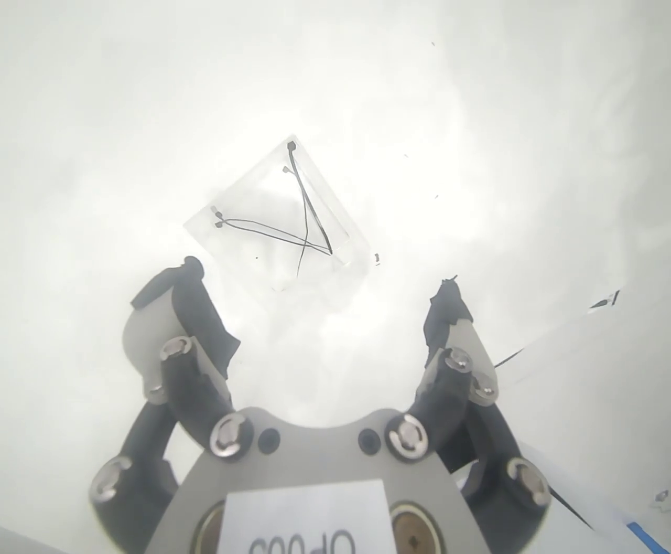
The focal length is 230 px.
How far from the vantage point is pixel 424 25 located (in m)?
0.176

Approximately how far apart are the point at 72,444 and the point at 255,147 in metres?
0.333

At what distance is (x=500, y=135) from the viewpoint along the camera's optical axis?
0.686ft

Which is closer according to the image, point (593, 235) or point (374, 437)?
point (374, 437)

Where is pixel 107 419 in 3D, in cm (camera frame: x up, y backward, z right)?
(-14.2, -22.9, -21.1)

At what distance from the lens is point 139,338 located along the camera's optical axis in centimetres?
8.4

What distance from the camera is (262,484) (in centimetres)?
5.2

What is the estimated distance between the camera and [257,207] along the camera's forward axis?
194 millimetres

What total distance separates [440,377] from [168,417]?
91 millimetres

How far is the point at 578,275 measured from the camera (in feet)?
0.888

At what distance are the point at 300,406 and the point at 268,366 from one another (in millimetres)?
65

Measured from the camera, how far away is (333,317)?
235 millimetres

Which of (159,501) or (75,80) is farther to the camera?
(75,80)

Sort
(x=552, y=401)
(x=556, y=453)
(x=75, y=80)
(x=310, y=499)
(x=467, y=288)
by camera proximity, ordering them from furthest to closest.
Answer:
1. (x=556, y=453)
2. (x=552, y=401)
3. (x=467, y=288)
4. (x=75, y=80)
5. (x=310, y=499)

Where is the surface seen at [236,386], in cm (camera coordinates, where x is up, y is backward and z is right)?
(-11.5, -24.0, -8.9)

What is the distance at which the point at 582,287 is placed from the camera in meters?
0.277

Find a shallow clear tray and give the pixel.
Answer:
(353, 242)
